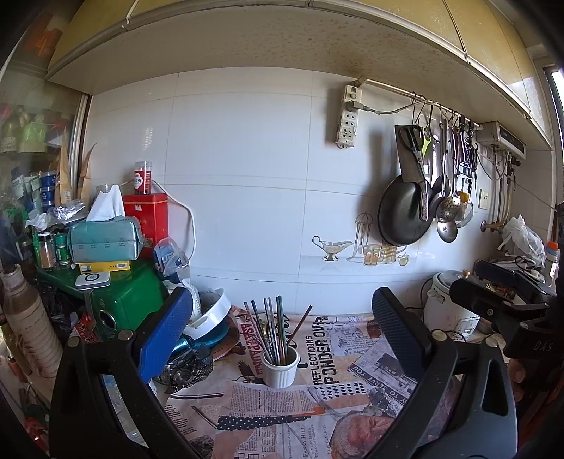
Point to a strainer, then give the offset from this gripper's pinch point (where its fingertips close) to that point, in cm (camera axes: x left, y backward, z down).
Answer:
(186, 367), offset (23.3, -27.7, 30.5)

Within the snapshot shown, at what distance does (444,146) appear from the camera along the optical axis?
1.695ft

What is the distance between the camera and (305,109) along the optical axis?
1.863 ft

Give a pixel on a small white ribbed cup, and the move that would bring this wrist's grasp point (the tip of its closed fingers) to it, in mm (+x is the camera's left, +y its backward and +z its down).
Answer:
(281, 370), offset (3, -274, 282)

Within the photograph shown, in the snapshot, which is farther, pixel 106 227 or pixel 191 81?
pixel 191 81

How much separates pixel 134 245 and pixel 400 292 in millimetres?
877

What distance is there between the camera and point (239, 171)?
0.60 metres

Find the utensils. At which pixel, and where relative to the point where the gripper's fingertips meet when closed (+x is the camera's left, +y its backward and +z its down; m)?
[273,328], offset (0.023, -0.360, 0.212)

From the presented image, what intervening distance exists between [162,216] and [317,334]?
620 mm

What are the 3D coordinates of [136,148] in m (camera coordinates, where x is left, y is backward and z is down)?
(0.484, -0.562, -0.261)

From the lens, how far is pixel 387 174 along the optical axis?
0.62 meters

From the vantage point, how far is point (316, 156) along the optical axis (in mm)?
600

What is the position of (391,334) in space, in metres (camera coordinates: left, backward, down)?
(-0.054, -0.088, 0.053)

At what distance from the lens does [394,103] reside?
1.840 feet

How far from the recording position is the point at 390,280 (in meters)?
0.70

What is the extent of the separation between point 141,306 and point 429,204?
33.61 inches

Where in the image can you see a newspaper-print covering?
(327, 357)

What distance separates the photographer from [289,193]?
24.40 inches

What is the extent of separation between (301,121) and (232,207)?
12.66 inches

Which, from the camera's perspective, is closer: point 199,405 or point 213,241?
point 199,405
